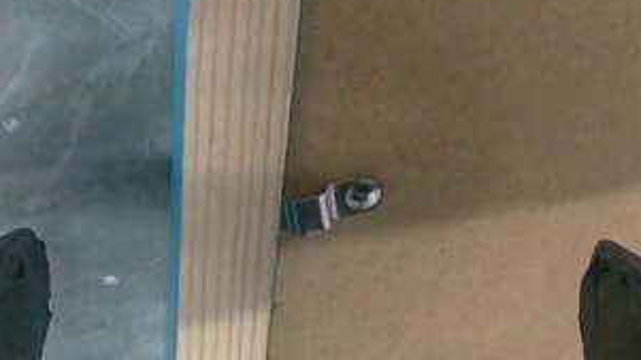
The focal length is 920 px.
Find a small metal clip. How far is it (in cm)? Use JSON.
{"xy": [350, 197], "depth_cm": 16.3}
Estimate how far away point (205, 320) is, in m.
0.168
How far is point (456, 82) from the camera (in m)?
0.157
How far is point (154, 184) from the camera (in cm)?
15.9
